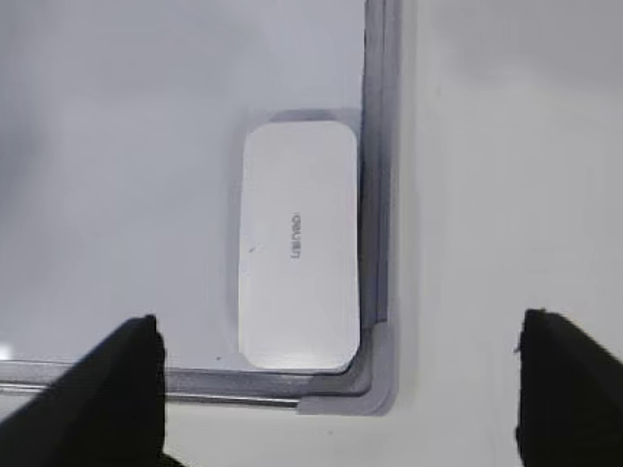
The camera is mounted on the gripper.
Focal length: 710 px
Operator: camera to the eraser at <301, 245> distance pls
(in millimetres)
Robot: 383 mm
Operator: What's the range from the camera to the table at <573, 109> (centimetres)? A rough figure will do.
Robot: 39 cm
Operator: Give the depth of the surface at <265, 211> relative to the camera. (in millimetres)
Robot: 393 mm
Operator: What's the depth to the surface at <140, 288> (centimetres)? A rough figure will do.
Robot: 40 cm
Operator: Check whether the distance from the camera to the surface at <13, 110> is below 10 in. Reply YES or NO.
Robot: NO
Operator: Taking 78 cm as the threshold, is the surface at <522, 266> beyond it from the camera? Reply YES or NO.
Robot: NO
